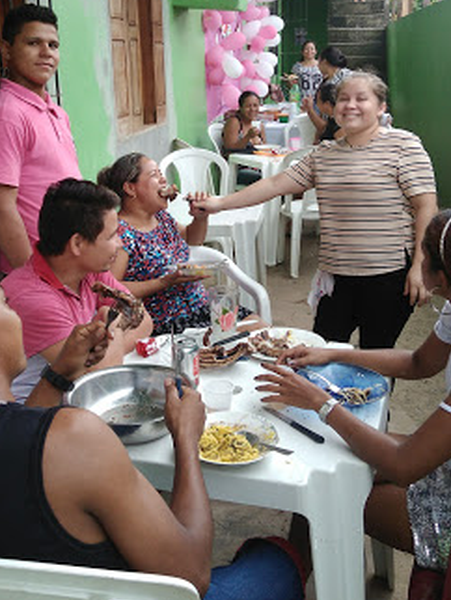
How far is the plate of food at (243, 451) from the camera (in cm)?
151.3
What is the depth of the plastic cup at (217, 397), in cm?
167.7
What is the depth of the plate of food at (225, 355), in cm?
189.1
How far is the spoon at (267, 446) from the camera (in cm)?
150.0
